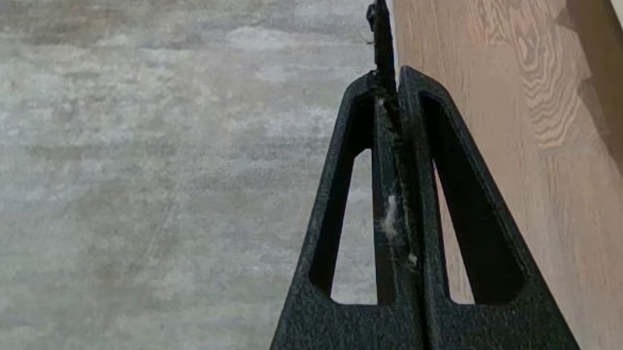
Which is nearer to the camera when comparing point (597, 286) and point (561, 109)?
point (597, 286)

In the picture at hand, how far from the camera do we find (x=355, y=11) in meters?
1.602

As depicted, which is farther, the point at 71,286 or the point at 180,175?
the point at 180,175

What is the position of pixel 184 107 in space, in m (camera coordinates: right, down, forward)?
(-0.260, -0.140, 1.435)

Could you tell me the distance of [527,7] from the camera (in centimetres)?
160.4

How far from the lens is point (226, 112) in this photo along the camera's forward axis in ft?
4.688

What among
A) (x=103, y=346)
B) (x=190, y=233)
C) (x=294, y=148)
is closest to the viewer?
(x=103, y=346)

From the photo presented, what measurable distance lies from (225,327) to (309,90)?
538mm

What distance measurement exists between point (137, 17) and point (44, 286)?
0.685 meters

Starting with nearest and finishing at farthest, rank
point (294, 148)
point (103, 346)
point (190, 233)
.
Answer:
point (103, 346), point (190, 233), point (294, 148)

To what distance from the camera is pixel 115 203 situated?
4.279 feet

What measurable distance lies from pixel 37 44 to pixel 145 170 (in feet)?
1.536

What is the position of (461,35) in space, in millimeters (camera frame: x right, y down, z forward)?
(343, -319, 1555)

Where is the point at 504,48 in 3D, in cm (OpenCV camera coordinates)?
(43.3, -28.5, 152.7)

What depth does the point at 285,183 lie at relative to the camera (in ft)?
4.327

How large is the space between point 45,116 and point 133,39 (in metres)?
0.267

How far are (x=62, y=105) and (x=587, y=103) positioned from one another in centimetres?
109.2

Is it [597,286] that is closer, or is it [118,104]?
[597,286]

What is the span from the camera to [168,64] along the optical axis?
151.3 centimetres

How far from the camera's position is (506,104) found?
142.8 cm

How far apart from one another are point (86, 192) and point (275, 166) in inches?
13.99

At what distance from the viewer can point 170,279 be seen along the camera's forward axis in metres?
1.209

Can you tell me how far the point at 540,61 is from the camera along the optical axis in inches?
59.11
